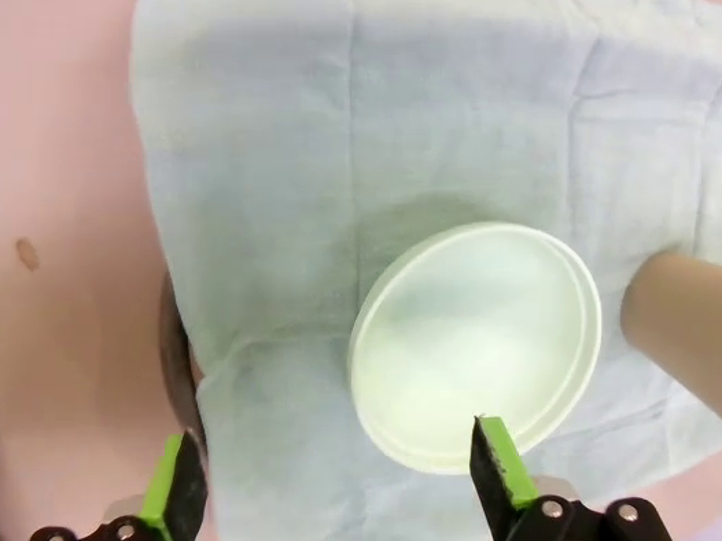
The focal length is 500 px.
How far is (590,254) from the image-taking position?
25.2 cm

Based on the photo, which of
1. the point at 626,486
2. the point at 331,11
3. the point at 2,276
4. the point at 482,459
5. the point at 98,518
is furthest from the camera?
the point at 626,486

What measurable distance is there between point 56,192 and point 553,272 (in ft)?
0.739

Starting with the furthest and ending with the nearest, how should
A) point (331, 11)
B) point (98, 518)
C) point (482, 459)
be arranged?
point (98, 518), point (331, 11), point (482, 459)

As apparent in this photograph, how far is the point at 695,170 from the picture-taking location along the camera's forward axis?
0.253 metres

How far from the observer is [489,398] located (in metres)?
0.226

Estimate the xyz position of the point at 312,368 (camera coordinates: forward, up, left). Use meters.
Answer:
(0.240, -0.048, 0.024)

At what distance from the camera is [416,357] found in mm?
223

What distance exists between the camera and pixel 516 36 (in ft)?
0.642

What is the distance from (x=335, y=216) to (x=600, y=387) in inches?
7.93

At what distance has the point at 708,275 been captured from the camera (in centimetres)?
21.2

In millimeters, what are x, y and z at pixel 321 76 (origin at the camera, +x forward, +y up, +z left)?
(194, 80, 16)

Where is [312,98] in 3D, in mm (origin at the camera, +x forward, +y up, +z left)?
(200, 72, 21)

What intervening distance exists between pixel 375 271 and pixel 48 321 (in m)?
0.162

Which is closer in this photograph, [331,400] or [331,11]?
[331,11]

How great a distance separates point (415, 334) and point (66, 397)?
181mm

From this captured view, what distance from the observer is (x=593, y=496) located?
0.965ft

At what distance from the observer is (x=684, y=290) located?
21.9 cm

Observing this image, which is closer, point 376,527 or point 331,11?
point 331,11

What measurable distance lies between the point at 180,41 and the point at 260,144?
0.055m

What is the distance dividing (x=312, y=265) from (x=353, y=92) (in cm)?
7.9

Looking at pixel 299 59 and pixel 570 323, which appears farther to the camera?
pixel 570 323

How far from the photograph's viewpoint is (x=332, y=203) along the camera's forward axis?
0.218 m
